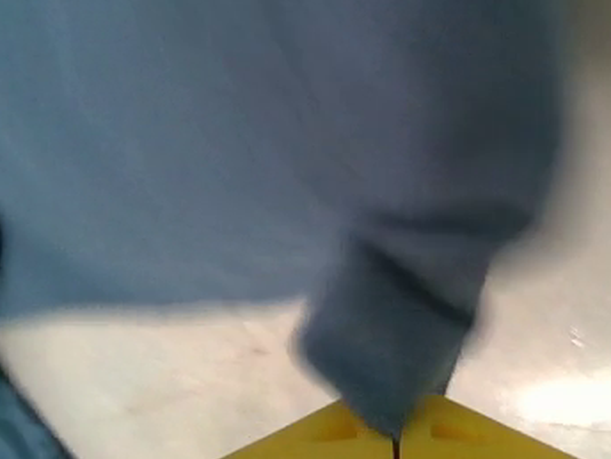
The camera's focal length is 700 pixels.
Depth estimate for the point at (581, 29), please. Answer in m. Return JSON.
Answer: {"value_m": 0.113}
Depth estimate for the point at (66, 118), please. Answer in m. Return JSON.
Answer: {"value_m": 0.217}
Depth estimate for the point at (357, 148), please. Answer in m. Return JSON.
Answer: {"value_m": 0.156}
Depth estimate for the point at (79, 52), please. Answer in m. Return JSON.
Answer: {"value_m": 0.199}
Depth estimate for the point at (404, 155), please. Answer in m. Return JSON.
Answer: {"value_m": 0.148}
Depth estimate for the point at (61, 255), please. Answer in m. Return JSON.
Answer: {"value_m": 0.262}
